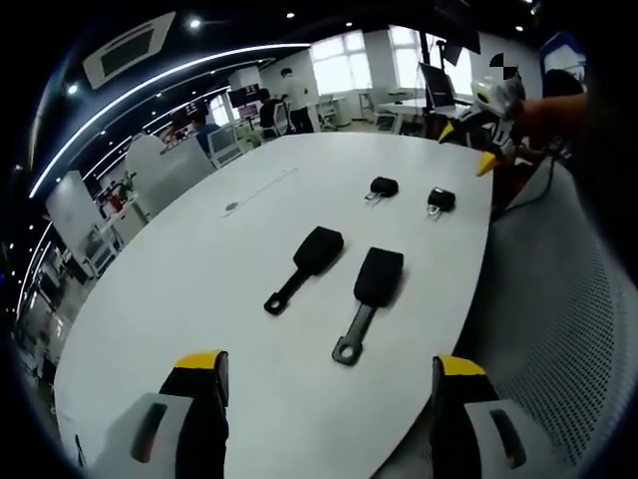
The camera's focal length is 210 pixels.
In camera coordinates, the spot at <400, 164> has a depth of 540 millimeters.
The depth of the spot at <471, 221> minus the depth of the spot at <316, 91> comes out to -3335 millimeters.
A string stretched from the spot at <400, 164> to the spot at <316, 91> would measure 4595 millimeters.
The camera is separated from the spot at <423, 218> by 359 millimeters.
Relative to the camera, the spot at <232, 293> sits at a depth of 319 millimeters.
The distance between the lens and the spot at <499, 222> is 287 millimeters.
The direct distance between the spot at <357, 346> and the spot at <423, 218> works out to 259 millimeters.
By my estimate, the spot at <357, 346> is 223 millimeters from the camera.
